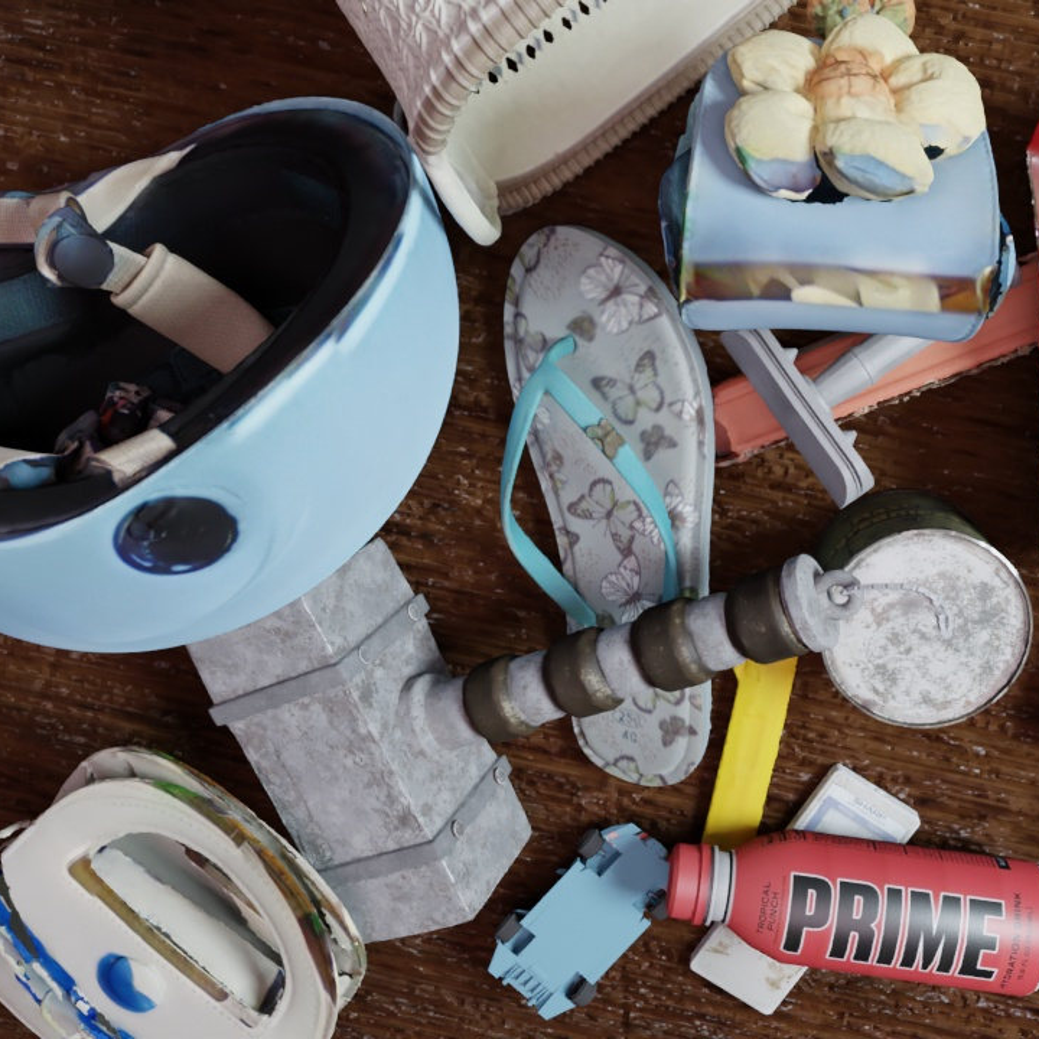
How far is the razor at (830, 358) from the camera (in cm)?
55.0
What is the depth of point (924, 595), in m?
0.56
